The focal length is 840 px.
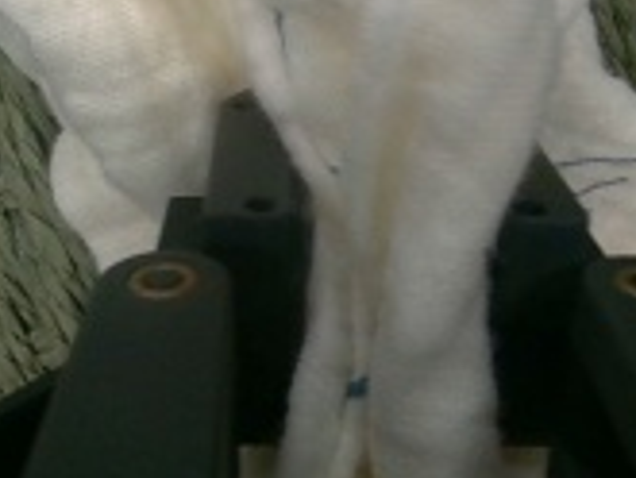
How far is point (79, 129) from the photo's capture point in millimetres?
99

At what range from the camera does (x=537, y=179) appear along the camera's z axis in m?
0.088

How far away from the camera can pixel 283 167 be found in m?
0.090

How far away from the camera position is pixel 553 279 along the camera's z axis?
0.271 ft

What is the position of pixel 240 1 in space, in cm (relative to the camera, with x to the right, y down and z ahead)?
(-0.9, -2.8, 9.5)

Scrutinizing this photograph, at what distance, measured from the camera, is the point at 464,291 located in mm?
84

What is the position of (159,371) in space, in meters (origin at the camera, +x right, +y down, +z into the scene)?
(-0.012, 0.010, 0.065)

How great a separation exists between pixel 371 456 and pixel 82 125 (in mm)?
50

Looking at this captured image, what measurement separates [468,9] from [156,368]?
0.147 feet

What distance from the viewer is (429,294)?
0.084 meters

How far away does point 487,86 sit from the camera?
0.268 feet

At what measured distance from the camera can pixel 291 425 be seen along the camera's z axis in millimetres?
89

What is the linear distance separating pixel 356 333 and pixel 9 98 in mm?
62

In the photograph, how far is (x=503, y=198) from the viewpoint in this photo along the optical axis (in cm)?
8.4

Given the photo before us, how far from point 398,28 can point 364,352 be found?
0.034 m

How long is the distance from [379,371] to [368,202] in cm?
1.8

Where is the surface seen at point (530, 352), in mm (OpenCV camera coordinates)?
(21, 11, 85)

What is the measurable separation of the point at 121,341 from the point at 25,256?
6.0 centimetres
